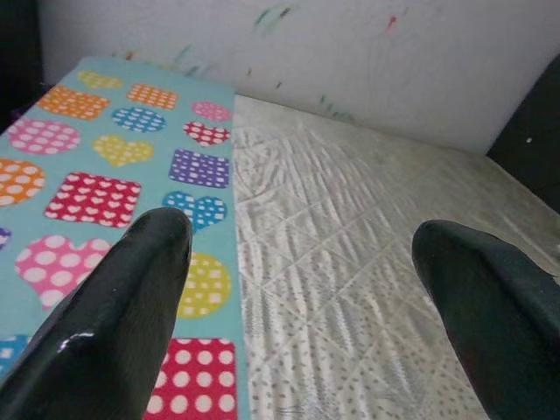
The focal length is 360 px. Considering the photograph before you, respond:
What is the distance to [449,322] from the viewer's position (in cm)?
8.7

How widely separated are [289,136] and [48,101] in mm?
632

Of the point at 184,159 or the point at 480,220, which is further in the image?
the point at 480,220

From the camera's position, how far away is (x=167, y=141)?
85.2 centimetres

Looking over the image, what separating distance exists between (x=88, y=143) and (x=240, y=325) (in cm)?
52.1

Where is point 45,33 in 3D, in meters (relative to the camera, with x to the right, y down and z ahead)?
(-0.747, -0.545, 1.093)

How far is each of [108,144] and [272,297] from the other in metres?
0.496

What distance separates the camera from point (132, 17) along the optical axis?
1114mm

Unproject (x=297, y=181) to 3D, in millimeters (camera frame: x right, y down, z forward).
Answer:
(24, -71, 896)

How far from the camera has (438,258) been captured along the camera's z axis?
0.298 ft

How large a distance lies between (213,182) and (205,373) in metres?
0.436

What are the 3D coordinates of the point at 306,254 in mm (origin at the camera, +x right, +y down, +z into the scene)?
(37, 84, 682)

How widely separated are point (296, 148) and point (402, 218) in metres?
0.368

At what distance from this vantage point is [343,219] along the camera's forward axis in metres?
0.821

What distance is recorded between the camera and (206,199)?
28.46 inches

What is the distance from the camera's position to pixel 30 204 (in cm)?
57.0

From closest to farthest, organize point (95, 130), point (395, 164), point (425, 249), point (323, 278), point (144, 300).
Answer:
point (144, 300), point (425, 249), point (323, 278), point (95, 130), point (395, 164)

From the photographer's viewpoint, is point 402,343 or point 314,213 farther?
point 314,213

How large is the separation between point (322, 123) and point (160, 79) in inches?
22.48

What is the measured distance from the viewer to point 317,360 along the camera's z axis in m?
0.503

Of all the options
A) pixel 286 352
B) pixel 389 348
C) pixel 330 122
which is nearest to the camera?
pixel 286 352

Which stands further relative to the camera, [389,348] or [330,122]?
[330,122]

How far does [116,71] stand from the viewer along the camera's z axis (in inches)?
41.73
